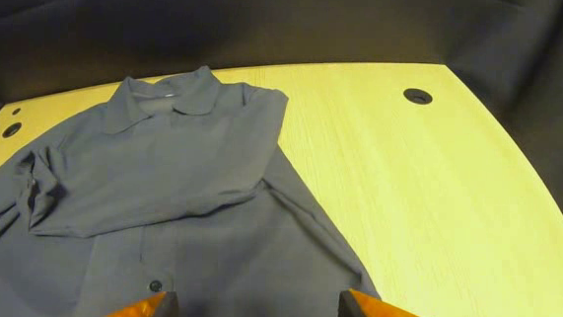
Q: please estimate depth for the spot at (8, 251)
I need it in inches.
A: I'd estimate 11.3 inches.
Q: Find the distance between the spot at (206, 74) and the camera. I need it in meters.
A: 0.555 meters from the camera.
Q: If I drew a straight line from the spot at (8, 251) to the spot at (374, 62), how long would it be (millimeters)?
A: I'd say 749 millimeters.
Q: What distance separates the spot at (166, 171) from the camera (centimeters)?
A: Looks like 39.2 centimeters.
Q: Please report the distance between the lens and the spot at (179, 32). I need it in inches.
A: It's 19.6 inches away.
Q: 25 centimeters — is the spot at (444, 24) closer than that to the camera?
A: No.
